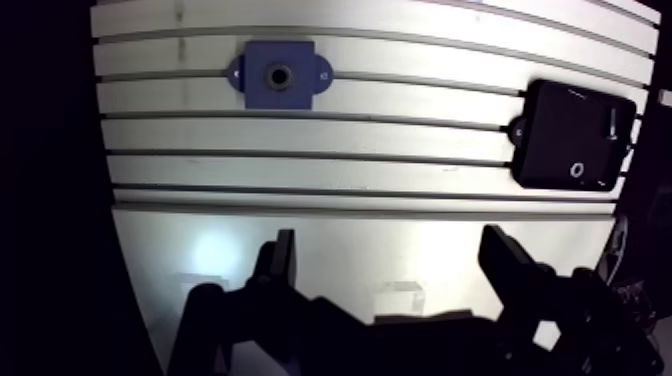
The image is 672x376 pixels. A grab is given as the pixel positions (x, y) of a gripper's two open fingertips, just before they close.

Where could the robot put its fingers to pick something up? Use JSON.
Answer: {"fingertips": [[561, 196], [567, 175]]}

